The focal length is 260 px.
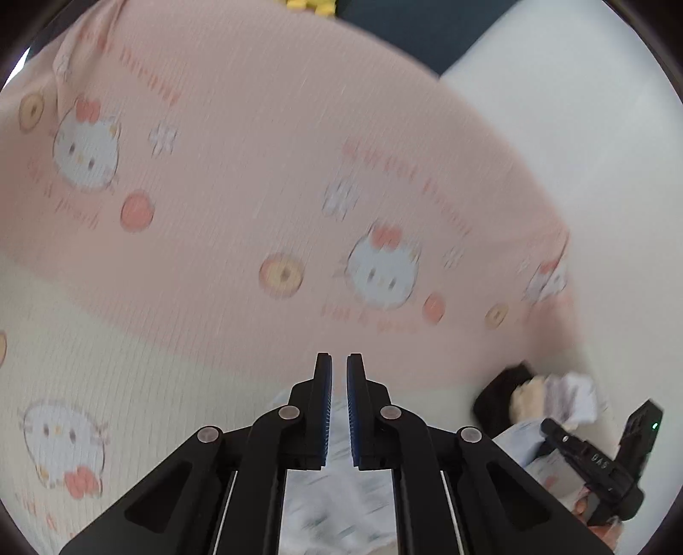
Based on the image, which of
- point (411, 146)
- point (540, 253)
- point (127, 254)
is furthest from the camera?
point (540, 253)

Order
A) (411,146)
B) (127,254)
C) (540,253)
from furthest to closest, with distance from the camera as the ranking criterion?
(540,253)
(411,146)
(127,254)

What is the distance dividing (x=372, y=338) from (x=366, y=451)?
393 mm

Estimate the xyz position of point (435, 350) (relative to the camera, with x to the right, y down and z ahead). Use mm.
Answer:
(206, 139, 531)

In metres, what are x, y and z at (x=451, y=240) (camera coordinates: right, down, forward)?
(0.230, -0.094, 0.503)

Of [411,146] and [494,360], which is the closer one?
[411,146]

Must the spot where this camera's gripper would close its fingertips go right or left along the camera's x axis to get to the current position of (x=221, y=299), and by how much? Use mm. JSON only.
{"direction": "left", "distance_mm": 166}

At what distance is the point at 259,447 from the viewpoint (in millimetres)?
63

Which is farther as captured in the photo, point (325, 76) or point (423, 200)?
point (423, 200)

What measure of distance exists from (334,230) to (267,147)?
172mm

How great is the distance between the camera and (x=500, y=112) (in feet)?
1.307

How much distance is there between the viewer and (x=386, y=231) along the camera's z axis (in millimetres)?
453

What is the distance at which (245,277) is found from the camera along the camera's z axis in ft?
1.229

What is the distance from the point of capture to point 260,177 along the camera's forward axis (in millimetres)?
360

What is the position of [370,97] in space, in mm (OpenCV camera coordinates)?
(49, -302, 342)

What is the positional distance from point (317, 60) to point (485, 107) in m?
0.350

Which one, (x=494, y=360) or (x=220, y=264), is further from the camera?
(x=494, y=360)

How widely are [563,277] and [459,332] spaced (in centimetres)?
37.4

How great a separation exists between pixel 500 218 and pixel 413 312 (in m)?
0.294

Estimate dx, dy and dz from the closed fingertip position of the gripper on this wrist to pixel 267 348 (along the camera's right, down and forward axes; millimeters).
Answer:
(-99, 50, 216)

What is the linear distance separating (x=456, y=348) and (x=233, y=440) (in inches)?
23.33

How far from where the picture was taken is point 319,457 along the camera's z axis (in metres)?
0.067

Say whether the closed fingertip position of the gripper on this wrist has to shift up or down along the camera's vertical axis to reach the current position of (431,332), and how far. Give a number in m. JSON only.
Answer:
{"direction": "down", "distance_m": 0.067}

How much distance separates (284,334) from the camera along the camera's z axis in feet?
1.219

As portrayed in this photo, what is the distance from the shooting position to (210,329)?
0.318 metres

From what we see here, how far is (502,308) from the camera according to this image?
1.956ft

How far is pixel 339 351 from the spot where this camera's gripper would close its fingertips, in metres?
0.286
